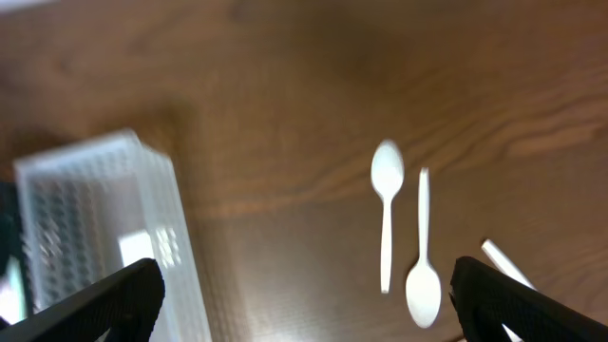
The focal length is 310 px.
Side offset from my fingertips to the perforated bin at x=100, y=203?
Answer:
Looks like 24.7 centimetres to the left.
How far forward is the spoon at x=387, y=161, measured from the fingertips along where the gripper points?
Answer:
It's 26.0 centimetres.
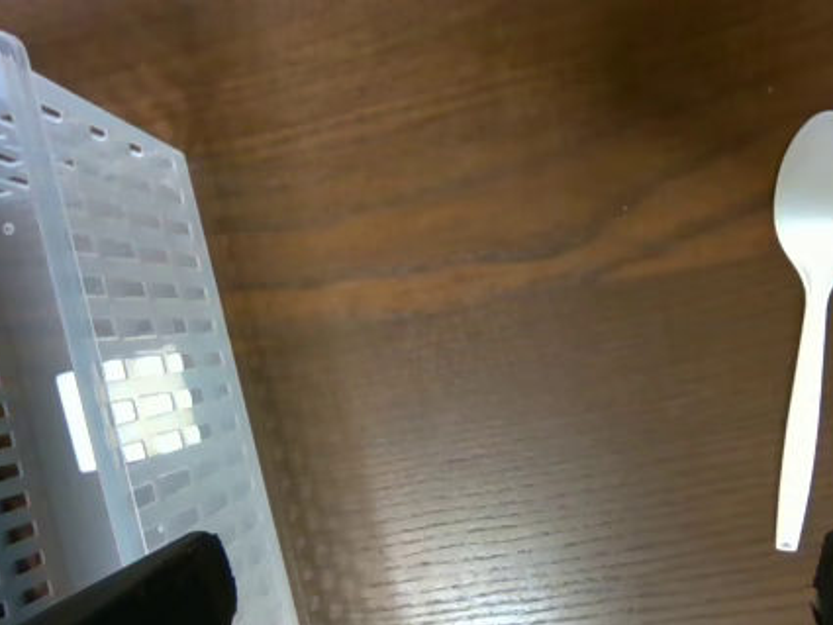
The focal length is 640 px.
Side offset from my fingertips to the spoon at x=824, y=189?
Answer:
Looks like 11.6 centimetres to the right.
How far forward is the spoon at x=824, y=189, measured from the fingertips along where the gripper points?
Answer:
It's 17.0 centimetres.
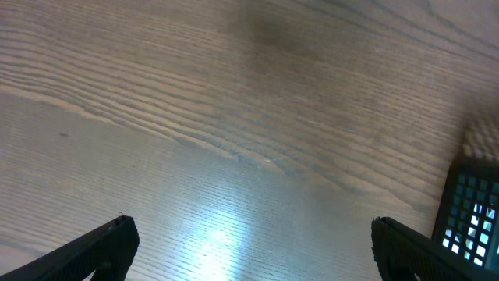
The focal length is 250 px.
Side offset from my fingertips to the perforated bin at x=465, y=229?
Answer:
Looks like 23.5 centimetres to the right.
How far forward is the perforated bin at x=465, y=229, measured from the fingertips along where the gripper points?
Answer:
It's 13.4 centimetres.
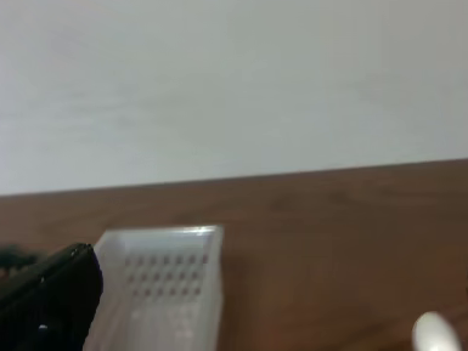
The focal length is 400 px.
Side offset from my fingertips to the perforated bin at x=161, y=301?
Answer:
Looks like 12.4 centimetres to the left.
How far forward is the perforated bin at x=161, y=301, measured from the fingertips along where the gripper points?
Answer:
It's 23.0 centimetres.
